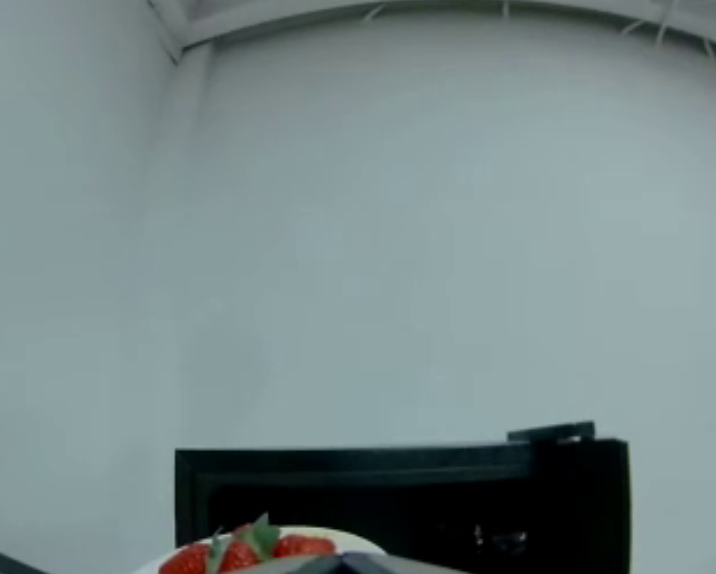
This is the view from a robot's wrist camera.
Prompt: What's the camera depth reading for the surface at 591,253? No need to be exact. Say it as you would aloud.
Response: Ninety-three centimetres

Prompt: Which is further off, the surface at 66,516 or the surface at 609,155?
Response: The surface at 609,155

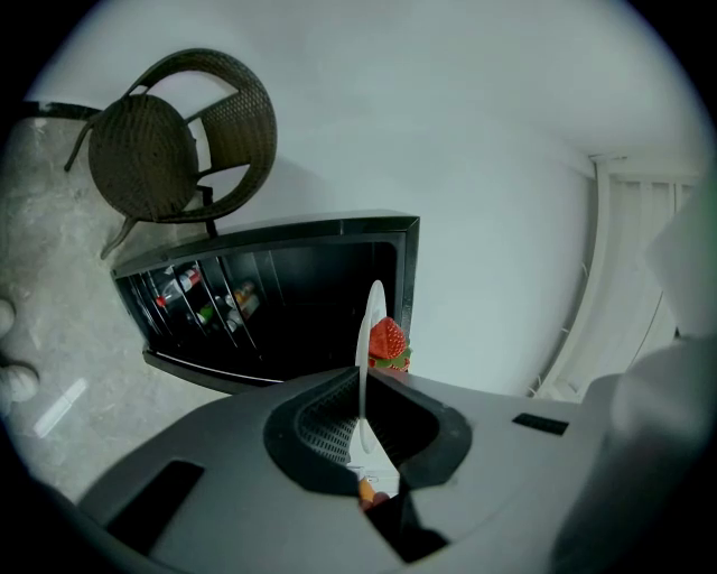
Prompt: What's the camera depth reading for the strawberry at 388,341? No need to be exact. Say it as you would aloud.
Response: Thirteen centimetres

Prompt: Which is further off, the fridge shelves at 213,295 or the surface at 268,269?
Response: The surface at 268,269

